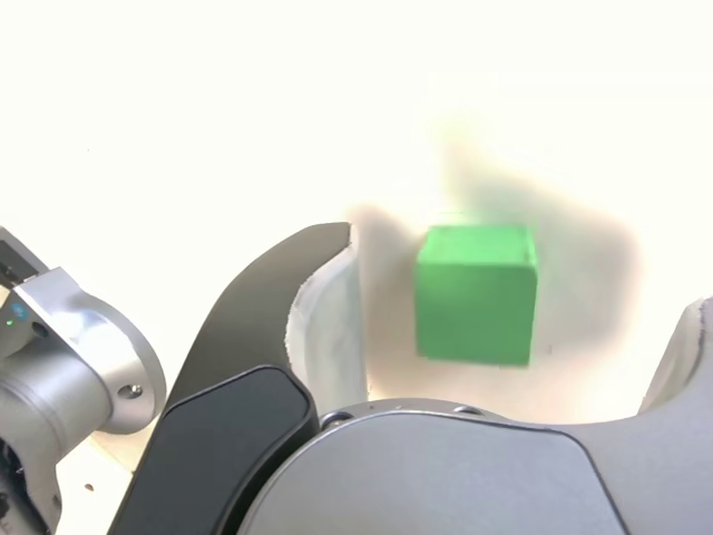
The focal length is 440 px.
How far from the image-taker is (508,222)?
17.5cm

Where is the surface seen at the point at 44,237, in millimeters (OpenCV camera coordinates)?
(-185, -18, 257)

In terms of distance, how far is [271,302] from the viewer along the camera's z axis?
0.287 feet

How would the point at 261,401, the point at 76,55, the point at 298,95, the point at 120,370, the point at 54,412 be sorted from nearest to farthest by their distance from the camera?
the point at 261,401 → the point at 298,95 → the point at 76,55 → the point at 54,412 → the point at 120,370

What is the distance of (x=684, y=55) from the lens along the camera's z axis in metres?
0.139

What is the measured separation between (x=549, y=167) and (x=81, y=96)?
0.709ft

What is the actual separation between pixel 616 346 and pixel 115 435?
1.085ft

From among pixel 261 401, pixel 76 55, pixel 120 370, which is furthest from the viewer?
pixel 120 370

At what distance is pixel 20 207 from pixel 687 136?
328mm

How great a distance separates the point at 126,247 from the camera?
24.2 cm

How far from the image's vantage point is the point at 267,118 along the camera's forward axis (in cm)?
18.7

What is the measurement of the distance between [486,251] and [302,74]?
0.101 meters

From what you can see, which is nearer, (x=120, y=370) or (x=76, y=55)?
(x=76, y=55)

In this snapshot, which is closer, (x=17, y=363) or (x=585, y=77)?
(x=585, y=77)

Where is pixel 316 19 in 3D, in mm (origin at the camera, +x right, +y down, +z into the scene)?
(-14, -95, 165)

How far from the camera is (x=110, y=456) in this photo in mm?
332

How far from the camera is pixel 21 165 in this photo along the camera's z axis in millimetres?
240

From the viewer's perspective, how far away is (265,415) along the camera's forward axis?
0.066m

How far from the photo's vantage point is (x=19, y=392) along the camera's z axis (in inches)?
8.66

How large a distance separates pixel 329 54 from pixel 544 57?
79mm

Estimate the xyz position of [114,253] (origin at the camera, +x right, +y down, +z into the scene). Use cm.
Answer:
(-13.6, -0.8, 24.6)

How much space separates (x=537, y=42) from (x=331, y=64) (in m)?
0.075

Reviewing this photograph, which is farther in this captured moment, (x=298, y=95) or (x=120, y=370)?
(x=120, y=370)
